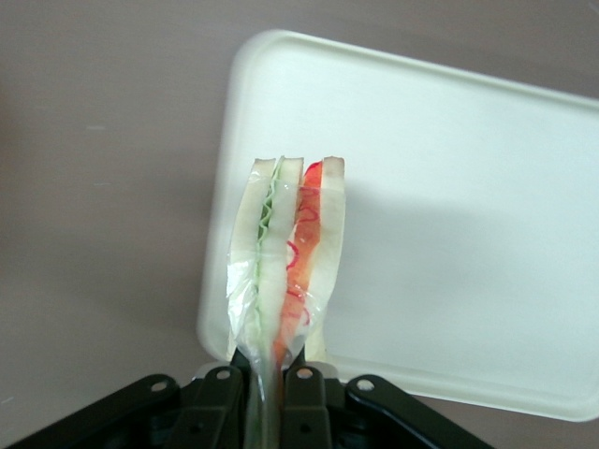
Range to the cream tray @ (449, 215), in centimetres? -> Roughly 28.7 cm.
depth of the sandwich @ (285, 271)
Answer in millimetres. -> Looks like 136 mm.
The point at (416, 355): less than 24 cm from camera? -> No
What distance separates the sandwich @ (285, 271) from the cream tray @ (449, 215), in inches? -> They're about 7.8 in apart.
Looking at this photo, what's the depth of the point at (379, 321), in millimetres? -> 313 mm.
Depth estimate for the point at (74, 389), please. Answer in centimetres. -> The point at (74, 389) sits about 33.5 cm away.
